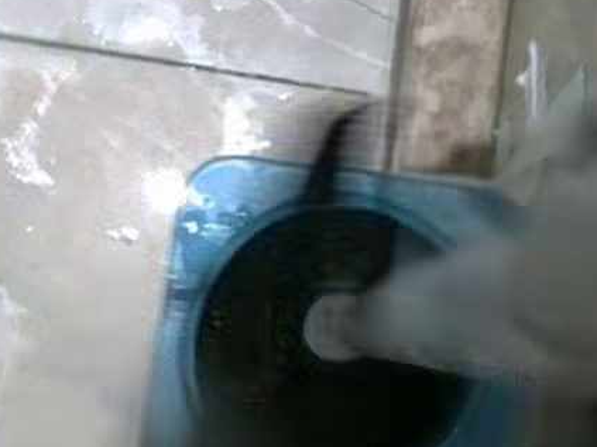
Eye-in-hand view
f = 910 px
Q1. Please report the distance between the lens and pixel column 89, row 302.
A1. 425 millimetres

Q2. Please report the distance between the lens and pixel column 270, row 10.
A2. 424 millimetres

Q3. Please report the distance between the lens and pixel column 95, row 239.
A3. 424 millimetres

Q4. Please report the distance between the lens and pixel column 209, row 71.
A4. 425 millimetres

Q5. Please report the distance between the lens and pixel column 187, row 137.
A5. 424 millimetres

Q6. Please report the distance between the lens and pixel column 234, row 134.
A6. 425 millimetres

